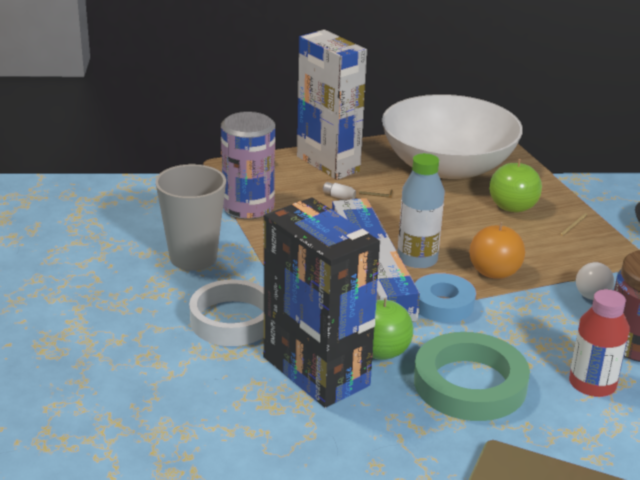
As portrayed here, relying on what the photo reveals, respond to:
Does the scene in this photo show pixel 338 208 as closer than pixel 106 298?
No

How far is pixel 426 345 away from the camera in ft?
3.745

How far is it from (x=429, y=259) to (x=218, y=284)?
0.257 meters

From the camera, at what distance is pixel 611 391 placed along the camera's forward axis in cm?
111.8

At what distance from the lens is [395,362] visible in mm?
1155

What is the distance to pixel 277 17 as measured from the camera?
159.72 inches

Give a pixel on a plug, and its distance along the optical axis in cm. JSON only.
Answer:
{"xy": [339, 191], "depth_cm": 143.6}

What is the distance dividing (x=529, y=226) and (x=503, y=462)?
1.501 ft

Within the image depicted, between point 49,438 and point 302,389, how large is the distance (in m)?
0.250

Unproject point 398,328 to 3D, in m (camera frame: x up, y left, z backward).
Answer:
(-0.090, -0.080, -1.126)

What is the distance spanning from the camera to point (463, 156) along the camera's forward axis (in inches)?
56.19

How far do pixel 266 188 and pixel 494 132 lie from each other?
373mm

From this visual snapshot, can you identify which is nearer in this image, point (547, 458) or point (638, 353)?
point (547, 458)

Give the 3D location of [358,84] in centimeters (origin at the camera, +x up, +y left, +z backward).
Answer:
(20.3, -5.0, -143.9)

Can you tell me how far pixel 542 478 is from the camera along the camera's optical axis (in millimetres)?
996

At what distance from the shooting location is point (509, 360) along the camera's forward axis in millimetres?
1124

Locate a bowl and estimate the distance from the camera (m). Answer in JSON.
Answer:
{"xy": [452, 133], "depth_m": 1.586}

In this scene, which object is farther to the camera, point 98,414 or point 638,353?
point 638,353

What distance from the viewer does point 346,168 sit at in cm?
149.3
